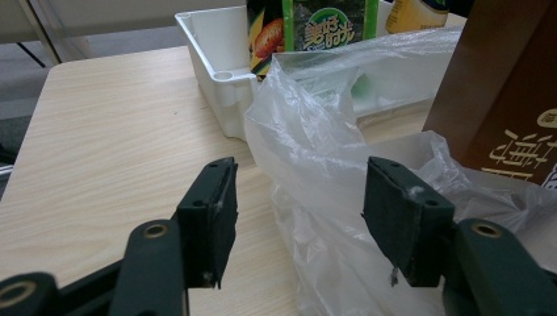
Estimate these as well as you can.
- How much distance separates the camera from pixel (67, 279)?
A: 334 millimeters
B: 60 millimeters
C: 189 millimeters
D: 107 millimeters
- C: 189 millimeters
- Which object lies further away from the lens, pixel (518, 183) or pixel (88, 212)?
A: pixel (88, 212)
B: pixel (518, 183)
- A: pixel (88, 212)
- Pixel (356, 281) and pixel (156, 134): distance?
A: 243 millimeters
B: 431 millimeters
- A: 243 millimeters
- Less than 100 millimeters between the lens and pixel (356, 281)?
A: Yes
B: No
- B: No
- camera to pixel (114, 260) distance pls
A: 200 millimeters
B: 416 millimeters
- A: 200 millimeters
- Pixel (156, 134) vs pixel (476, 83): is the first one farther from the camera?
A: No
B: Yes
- B: Yes
